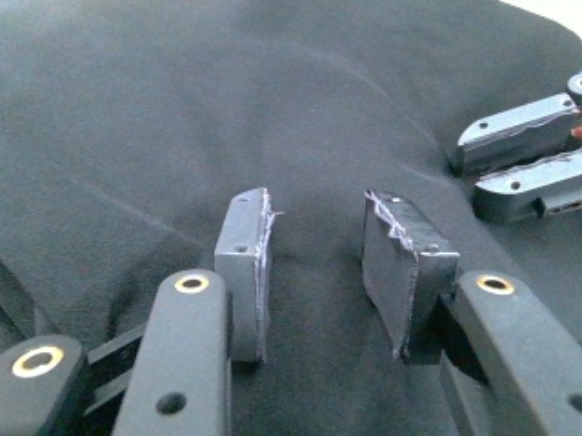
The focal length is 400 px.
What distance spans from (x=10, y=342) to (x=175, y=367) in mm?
60

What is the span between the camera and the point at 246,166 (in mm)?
145

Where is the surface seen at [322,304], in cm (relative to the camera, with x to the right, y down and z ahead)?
(1.0, 2.6, 12.0)

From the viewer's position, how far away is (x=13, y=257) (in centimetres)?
9.3

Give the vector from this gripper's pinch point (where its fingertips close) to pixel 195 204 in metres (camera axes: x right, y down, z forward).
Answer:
(-0.037, -0.006, 0.014)

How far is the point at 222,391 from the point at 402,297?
46 mm

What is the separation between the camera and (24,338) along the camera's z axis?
8.9 cm

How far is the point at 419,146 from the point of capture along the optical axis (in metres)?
0.180

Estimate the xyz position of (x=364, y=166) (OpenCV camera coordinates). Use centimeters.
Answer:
(3.1, -2.2, 16.6)

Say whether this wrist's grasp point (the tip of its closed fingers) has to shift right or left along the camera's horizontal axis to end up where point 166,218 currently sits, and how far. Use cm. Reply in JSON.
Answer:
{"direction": "left", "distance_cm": 4.4}

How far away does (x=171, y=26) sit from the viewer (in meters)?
0.166

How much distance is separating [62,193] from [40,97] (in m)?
0.050

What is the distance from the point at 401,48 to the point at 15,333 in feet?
0.674

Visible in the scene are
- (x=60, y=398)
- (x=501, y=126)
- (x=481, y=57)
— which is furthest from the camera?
(x=481, y=57)

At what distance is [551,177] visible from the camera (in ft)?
0.426

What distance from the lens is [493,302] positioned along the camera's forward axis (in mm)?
67

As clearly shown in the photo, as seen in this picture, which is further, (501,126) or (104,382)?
(501,126)

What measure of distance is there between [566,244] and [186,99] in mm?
173

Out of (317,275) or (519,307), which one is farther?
(317,275)

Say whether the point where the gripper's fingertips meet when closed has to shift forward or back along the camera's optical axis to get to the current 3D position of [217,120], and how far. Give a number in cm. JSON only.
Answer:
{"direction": "forward", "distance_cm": 4.2}

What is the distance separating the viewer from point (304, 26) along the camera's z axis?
0.193m

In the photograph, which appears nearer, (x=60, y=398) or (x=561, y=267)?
(x=60, y=398)

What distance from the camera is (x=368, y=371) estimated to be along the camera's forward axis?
0.111m

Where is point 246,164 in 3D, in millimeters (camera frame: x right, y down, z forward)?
(-17, -20, 146)

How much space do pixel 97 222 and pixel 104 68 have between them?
0.074 m

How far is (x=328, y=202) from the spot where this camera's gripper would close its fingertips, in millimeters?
35

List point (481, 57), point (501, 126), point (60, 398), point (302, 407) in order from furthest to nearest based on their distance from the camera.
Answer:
point (481, 57), point (501, 126), point (302, 407), point (60, 398)
